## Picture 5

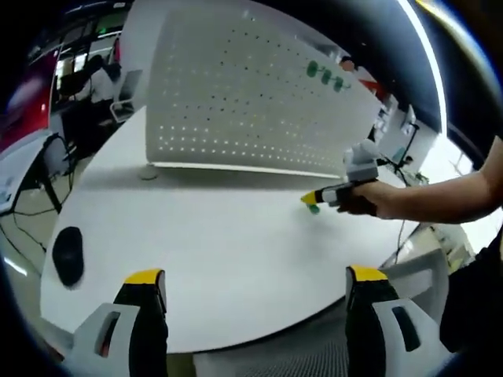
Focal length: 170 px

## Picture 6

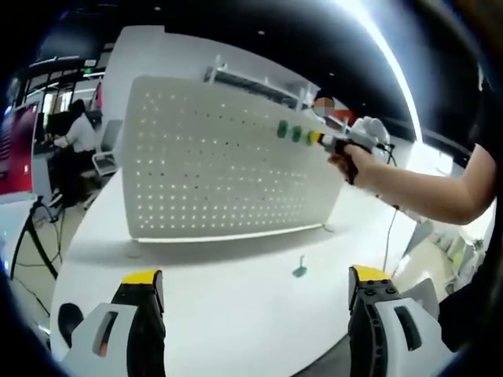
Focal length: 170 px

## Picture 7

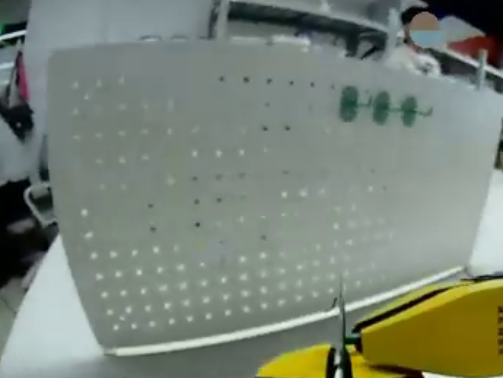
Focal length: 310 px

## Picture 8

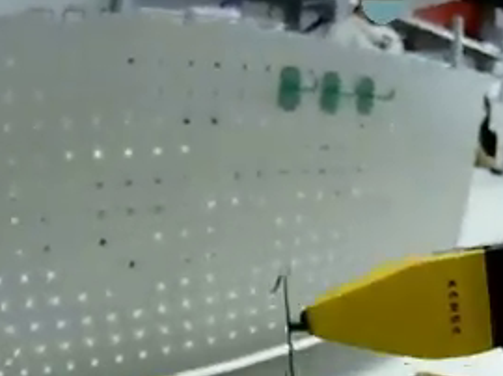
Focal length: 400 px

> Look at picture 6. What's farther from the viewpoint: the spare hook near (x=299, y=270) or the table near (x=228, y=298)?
The spare hook
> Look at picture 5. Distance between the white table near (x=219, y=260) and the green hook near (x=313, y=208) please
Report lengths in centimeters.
25.5 centimetres
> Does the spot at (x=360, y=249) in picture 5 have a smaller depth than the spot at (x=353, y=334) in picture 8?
No
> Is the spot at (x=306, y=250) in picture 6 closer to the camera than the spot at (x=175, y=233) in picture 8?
No
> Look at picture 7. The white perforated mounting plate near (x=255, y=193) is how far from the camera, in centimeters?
35.4 centimetres
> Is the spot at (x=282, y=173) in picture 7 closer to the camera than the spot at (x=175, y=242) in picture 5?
No
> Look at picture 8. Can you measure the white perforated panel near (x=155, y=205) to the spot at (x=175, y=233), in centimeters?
3.4 centimetres
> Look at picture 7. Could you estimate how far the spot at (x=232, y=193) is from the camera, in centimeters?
34.7 centimetres
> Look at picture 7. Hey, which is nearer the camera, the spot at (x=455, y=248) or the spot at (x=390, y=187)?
The spot at (x=390, y=187)
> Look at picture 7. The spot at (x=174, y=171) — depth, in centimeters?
32.2 centimetres
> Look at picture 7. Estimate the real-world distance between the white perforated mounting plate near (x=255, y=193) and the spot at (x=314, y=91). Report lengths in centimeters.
13.4 centimetres
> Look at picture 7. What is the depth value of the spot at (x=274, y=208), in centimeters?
36.6 centimetres
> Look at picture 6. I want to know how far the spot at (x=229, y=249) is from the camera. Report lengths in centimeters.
41.6 centimetres
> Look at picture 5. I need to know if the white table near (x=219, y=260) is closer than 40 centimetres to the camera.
Yes
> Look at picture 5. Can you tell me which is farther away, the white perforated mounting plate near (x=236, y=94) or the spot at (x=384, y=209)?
The white perforated mounting plate near (x=236, y=94)
